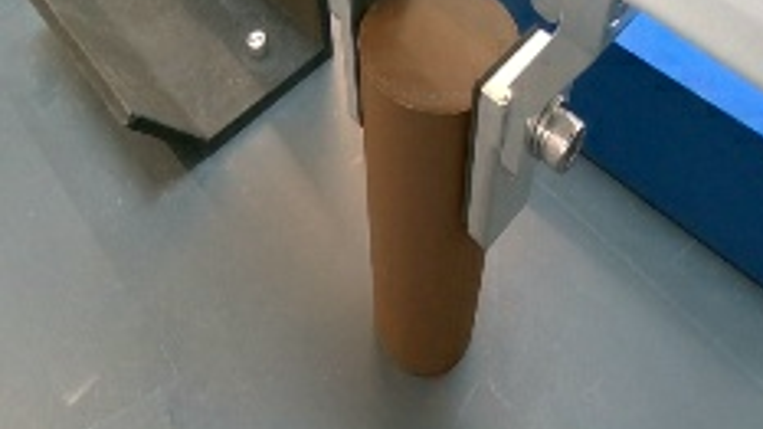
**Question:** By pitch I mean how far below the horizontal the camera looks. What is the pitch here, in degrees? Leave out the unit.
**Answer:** 52

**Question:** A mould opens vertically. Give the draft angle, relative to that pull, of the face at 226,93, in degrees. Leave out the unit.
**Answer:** 90

